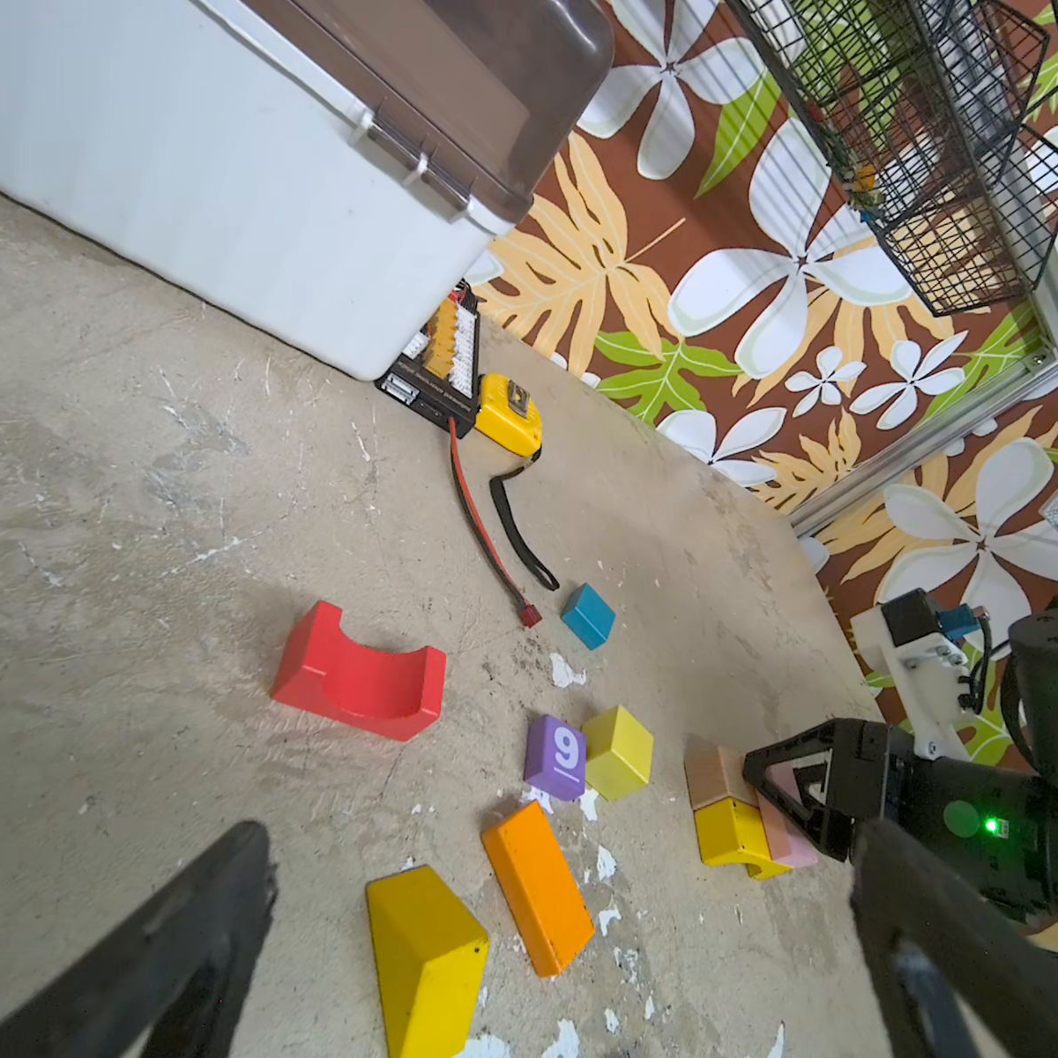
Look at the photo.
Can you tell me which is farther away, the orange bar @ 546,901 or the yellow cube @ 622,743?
The yellow cube, it's more distant.
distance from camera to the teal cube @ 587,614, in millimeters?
Roughly 381 mm.
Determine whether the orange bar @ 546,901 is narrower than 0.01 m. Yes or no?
No.
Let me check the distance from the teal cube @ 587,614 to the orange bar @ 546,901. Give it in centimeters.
It comes to 16.1 cm.
